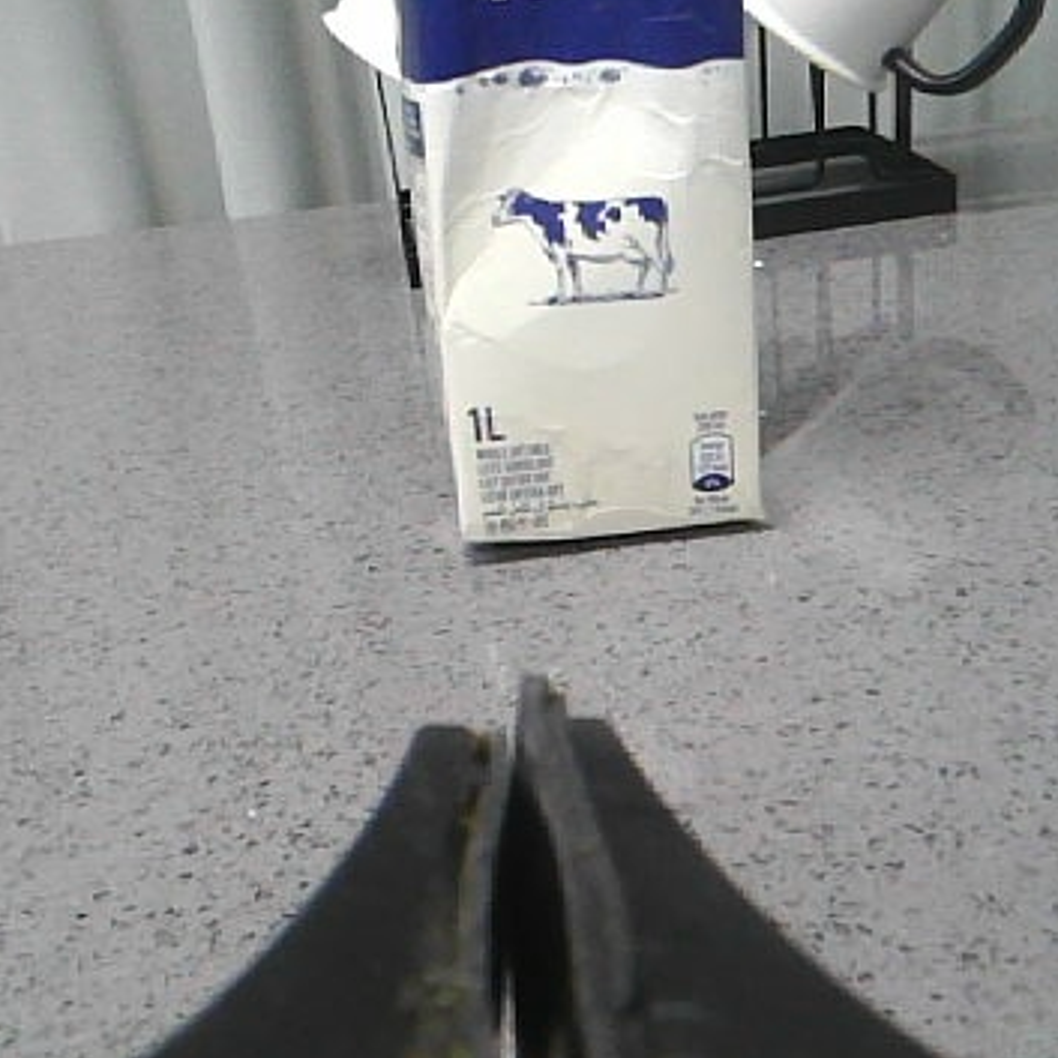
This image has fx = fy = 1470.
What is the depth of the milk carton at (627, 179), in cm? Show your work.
True size ≈ 7.3 cm
Edges: (415, 185), (747, 176)
Apparent size = √((747 − 415)² + (185 − 176)²) = 332 px
Distance from the camera = focal length × true size / apparent size = 1470 × 7.3 / 332 = 32.3 cm
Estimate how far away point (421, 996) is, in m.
0.075
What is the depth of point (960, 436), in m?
0.395
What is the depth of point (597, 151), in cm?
31.9
